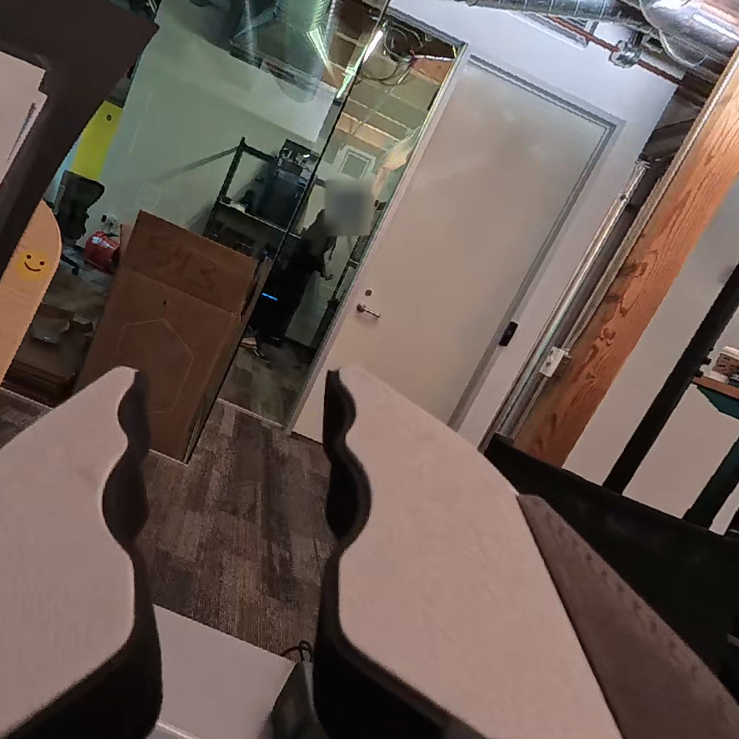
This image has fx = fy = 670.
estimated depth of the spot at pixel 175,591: 195.0 centimeters
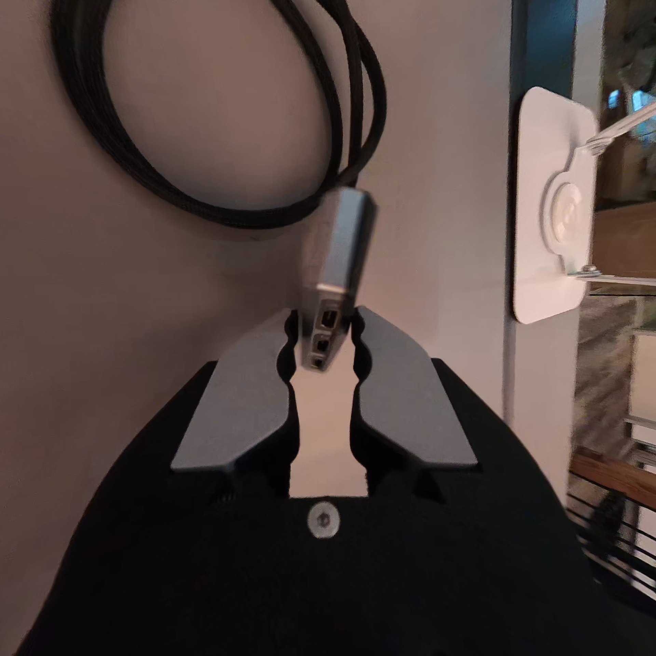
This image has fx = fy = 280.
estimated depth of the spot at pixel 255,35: 14.0 centimeters
